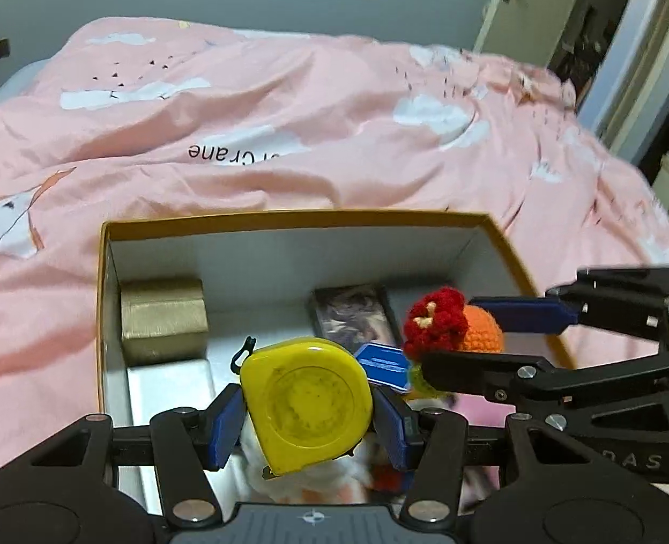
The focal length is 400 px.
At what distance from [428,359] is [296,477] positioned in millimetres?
96

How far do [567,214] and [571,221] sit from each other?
0.116ft

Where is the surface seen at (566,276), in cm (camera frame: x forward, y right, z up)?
(33.3, 22.0, 0.0)

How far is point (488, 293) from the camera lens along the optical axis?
30.5 cm

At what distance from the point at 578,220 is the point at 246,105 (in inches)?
17.03

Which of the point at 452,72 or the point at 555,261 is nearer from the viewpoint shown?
the point at 555,261

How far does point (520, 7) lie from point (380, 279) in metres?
1.96

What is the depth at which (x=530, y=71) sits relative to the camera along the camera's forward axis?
3.243ft

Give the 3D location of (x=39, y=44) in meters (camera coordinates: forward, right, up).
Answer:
(1.151, -1.230, 1.008)

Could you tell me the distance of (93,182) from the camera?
318 mm

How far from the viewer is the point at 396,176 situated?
446 millimetres

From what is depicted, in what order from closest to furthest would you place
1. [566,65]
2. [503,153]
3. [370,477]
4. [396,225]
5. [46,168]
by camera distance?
1. [370,477]
2. [396,225]
3. [46,168]
4. [503,153]
5. [566,65]

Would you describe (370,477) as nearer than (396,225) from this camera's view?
Yes

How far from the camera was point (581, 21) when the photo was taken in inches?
119.70

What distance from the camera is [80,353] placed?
0.23m

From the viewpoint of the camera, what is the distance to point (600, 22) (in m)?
2.96

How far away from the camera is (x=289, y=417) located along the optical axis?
137mm
